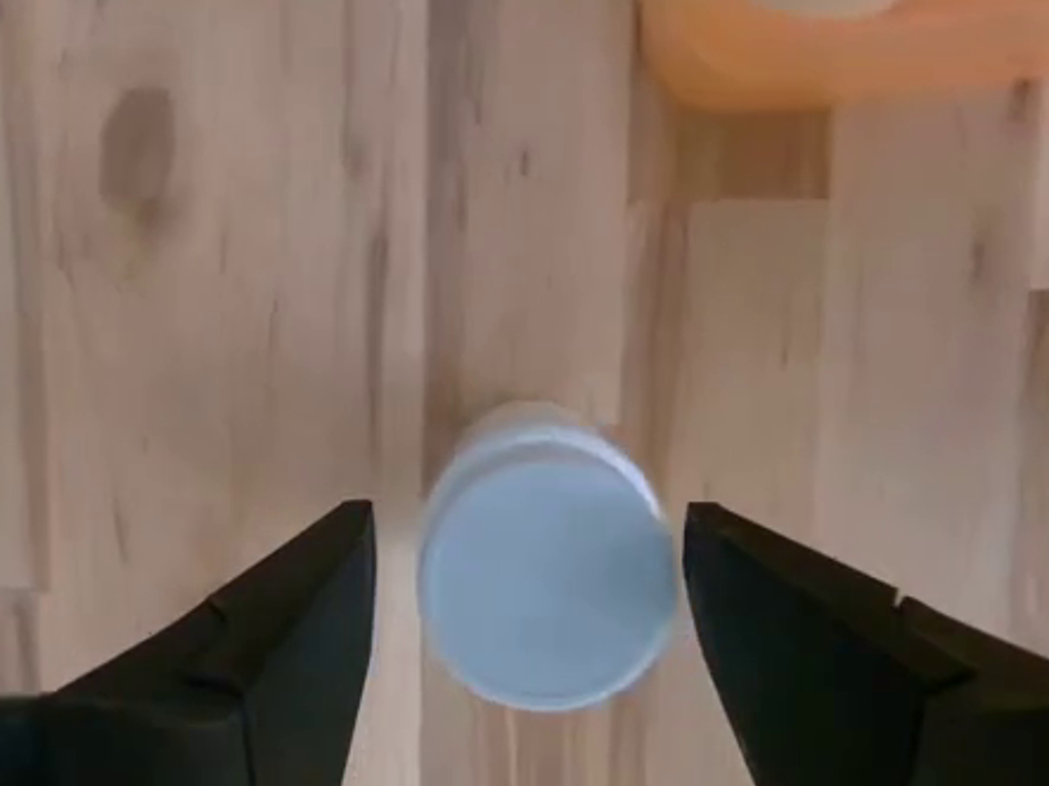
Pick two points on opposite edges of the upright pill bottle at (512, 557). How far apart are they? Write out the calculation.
Real span ≈ 3.4 cm
Edge pixels: (420, 557), (673, 557)
Apparent span = 673 − 420 = 253 px
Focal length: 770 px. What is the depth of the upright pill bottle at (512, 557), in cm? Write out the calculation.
Depth = focal length × real span ÷ apparent span = 770 × 3.4 ÷ 253 = 10.3 cm
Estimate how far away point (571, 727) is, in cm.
17.5
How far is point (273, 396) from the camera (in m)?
0.17
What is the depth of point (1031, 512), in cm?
16.8
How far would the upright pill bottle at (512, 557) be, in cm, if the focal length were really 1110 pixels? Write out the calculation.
Depth = focal length × real span ÷ apparent span = 1110 × 3.4 ÷ 253 = 14.9 cm
